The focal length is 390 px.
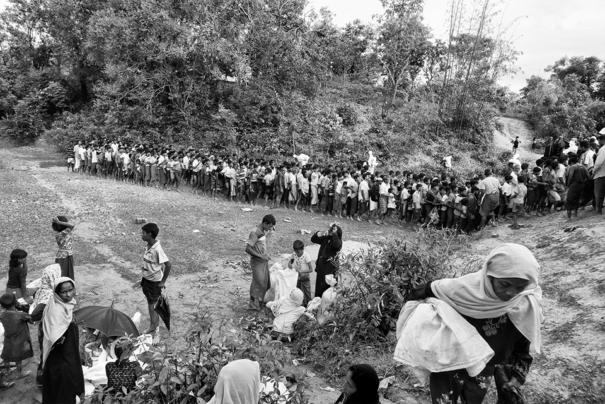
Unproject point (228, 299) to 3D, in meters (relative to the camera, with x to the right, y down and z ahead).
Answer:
(-1.21, 1.59, 6.40)

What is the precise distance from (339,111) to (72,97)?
17.8m

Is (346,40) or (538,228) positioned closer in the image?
(538,228)

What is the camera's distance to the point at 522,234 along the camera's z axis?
874 centimetres

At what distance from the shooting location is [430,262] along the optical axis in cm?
459

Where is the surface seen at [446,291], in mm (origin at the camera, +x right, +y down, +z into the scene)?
(804, 498, 2184)

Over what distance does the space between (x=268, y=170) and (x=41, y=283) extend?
8.63 meters

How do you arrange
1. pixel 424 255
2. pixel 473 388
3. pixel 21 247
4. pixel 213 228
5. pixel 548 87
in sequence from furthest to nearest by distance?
pixel 548 87, pixel 213 228, pixel 21 247, pixel 424 255, pixel 473 388

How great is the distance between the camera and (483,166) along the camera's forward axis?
18.7 meters

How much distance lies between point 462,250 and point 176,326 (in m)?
5.97

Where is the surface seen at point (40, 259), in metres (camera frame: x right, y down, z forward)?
(-4.87, 1.06, 7.27)

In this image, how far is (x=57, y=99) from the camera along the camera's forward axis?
2448 cm

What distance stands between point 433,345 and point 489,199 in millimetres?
8422

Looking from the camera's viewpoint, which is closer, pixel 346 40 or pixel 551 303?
pixel 551 303

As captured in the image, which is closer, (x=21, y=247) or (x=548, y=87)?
(x=21, y=247)

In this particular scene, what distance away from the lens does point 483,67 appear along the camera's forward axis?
19016 mm

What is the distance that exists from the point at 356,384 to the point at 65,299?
8.87ft

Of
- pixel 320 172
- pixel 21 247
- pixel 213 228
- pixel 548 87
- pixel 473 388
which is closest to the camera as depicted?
pixel 473 388

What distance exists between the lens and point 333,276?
18.7ft

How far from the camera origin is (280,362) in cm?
303

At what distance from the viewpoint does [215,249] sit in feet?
28.1

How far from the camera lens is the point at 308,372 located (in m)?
4.38

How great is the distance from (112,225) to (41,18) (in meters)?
22.6
